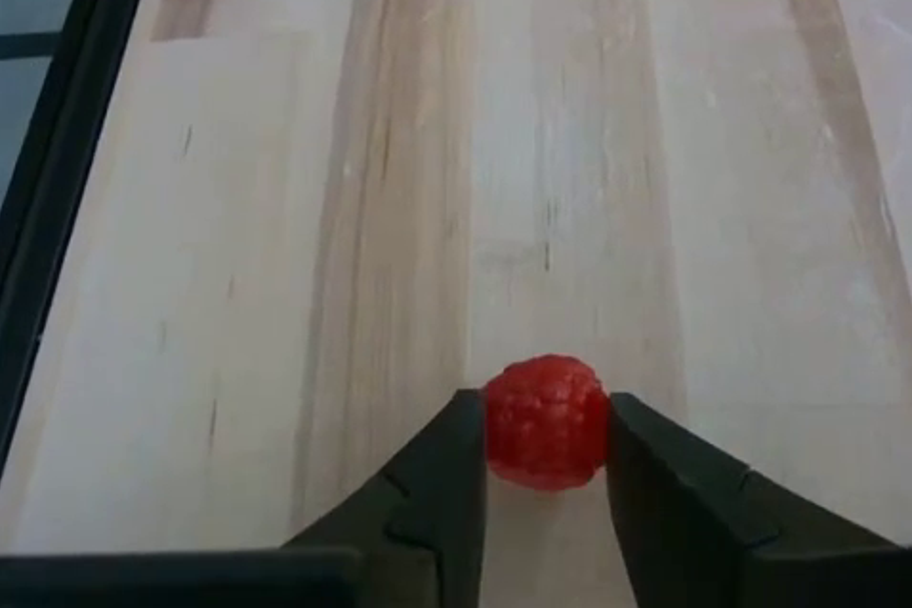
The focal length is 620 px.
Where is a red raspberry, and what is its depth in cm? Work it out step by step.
Pixel: (548, 403)
Endpoints: (543, 357), (551, 490)
Span in pixels = √((551 - 543)² + (490 - 357)²) = 133 px
Actual span ≈ 2.3 cm
Depth = focal length · actual span / span in pixels = 620 · 2.3 / 133 = 10.7 cm
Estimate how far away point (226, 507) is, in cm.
12.3
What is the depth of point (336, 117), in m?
0.155
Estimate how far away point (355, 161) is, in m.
0.149
